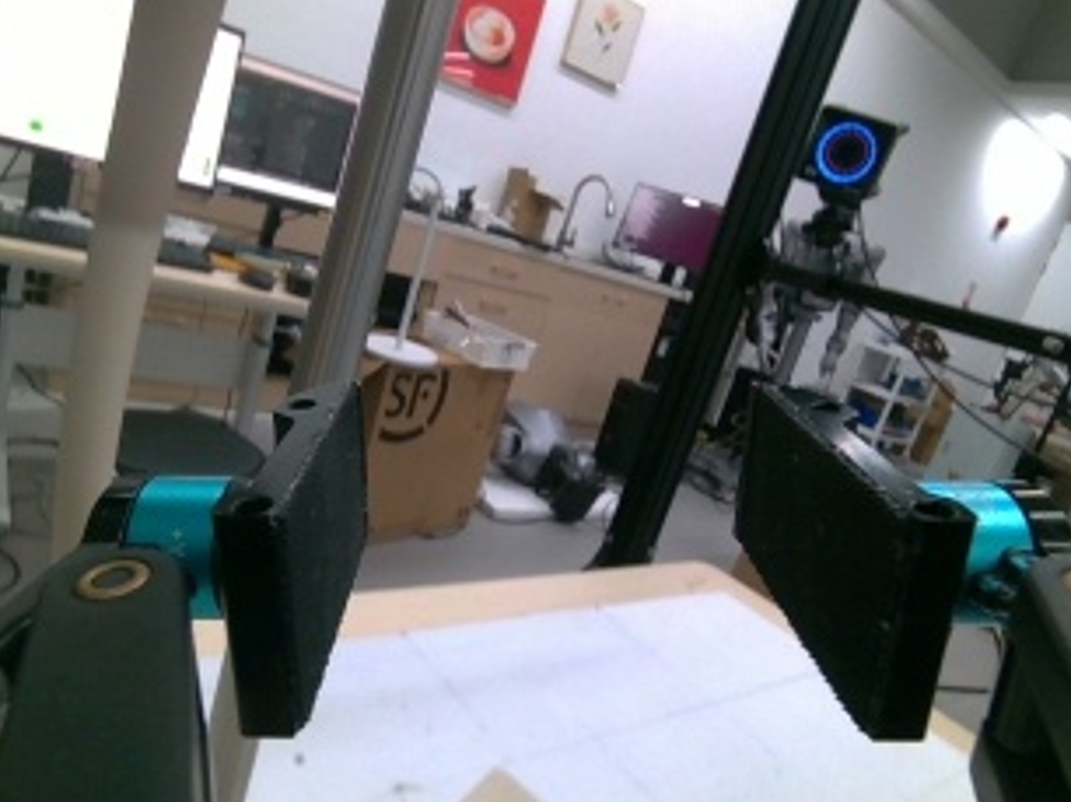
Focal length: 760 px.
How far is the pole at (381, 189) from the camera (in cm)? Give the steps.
Actual size ≈ 1.7 cm
Edges: (344, 180), (405, 196)
Apparent size = √((405 - 344)² + (196 - 180)²) = 63 px
Distance from the camera = focal length · actual size / apparent size = 760 · 1.7 / 63 = 20.5 cm
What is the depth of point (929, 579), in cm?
6.9
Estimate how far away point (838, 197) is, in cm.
125.9
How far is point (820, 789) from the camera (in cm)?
50.6
